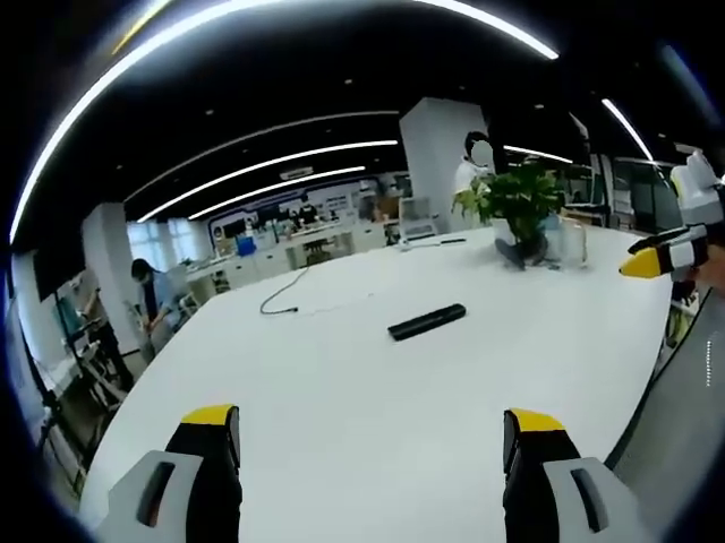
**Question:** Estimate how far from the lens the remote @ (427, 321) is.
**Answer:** ~408 millimetres.

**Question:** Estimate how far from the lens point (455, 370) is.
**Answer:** ~295 millimetres.

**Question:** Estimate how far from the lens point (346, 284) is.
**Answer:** ~736 millimetres.

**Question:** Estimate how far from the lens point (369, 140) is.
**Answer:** ~3941 millimetres.

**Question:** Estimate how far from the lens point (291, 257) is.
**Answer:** ~2742 millimetres.

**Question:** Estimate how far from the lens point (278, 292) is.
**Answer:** ~802 millimetres.

